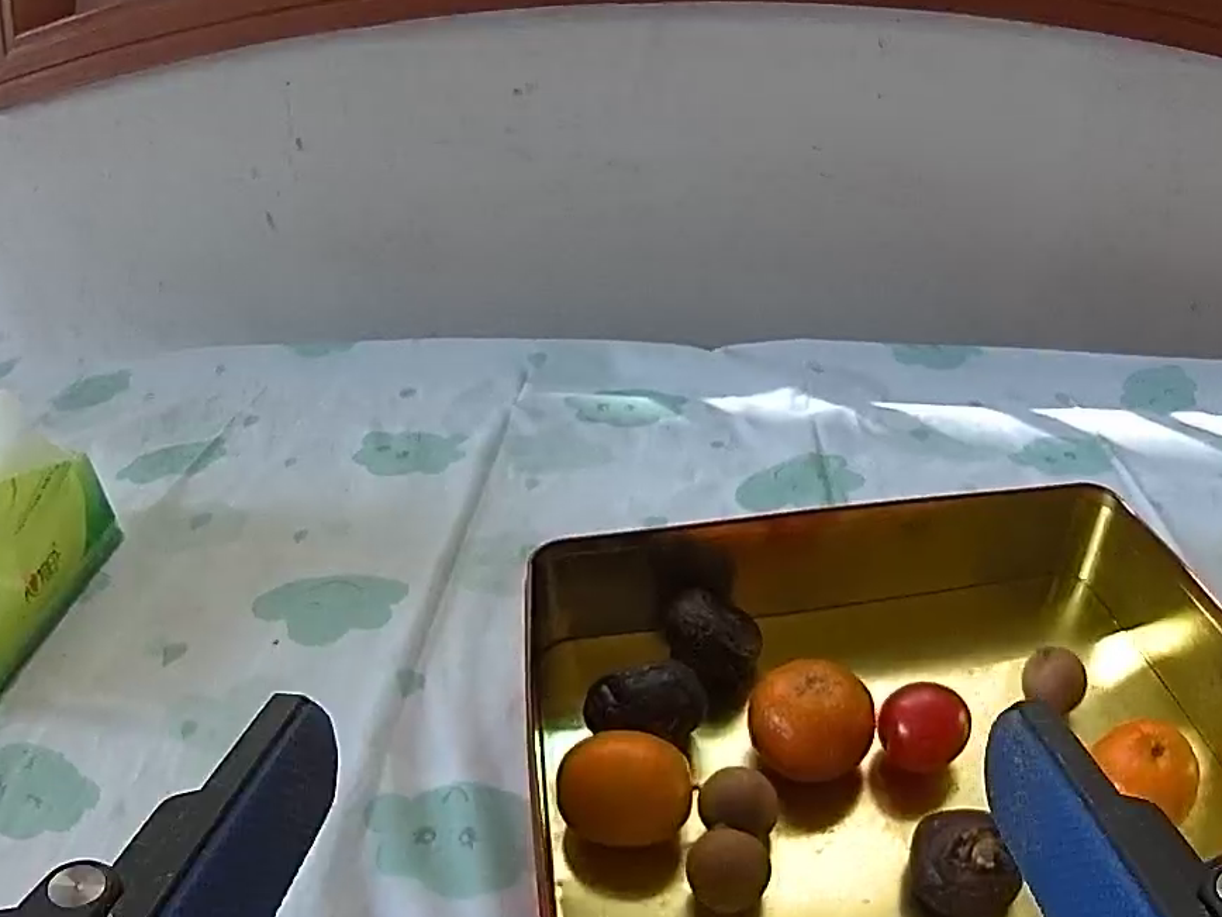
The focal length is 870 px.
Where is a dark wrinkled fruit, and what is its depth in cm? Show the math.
Position in the image: (656, 699)
Endpoints: (590, 686), (707, 711)
Apparent span = sqrt((707 - 590)^2 + (711 - 686)^2) = 120 px
Actual span: about 3.8 cm
Distance from the camera = focal length * actual span / apparent span = 870 * 3.8 / 120 = 27.6 cm
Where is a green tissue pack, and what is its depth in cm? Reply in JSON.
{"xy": [7, 527], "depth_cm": 30.1}
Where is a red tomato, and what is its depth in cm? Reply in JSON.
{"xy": [922, 724], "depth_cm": 25.6}
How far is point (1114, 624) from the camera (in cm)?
32.1
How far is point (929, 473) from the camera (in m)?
0.43
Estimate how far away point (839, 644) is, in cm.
32.1
